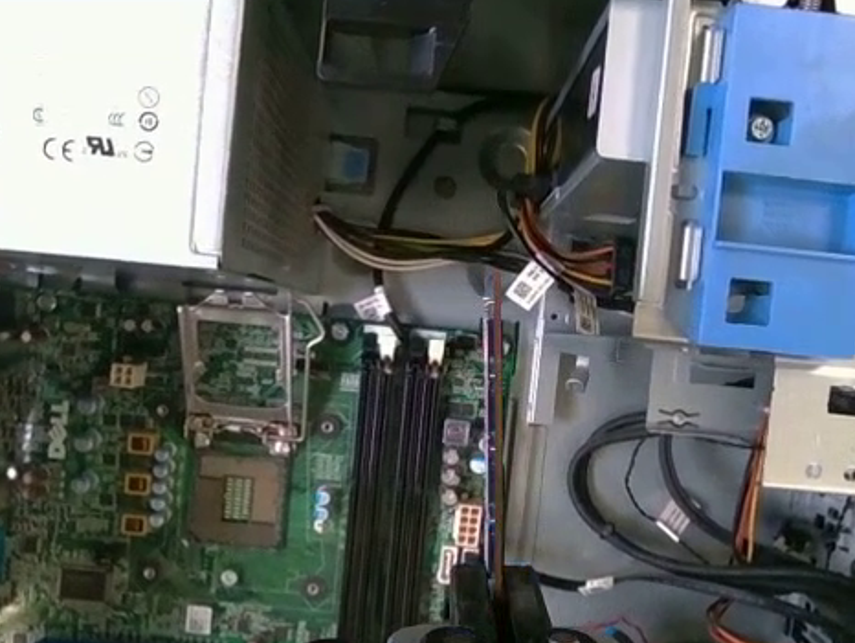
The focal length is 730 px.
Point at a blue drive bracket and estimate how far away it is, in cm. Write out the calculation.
Position in the image: (784, 171)
Opposite edges: (756, 351), (796, 10)
Apparent span = sqrt((796 - 756)**2 + (351 - 10)**2) = 343 px
Actual span ~ 8.1 cm
Depth = focal length * actual span / apparent span = 730 * 8.1 / 343 = 17.2 cm
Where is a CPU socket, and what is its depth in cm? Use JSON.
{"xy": [244, 485], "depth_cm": 32.7}
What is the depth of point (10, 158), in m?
0.180
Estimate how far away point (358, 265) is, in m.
0.333
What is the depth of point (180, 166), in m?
0.181
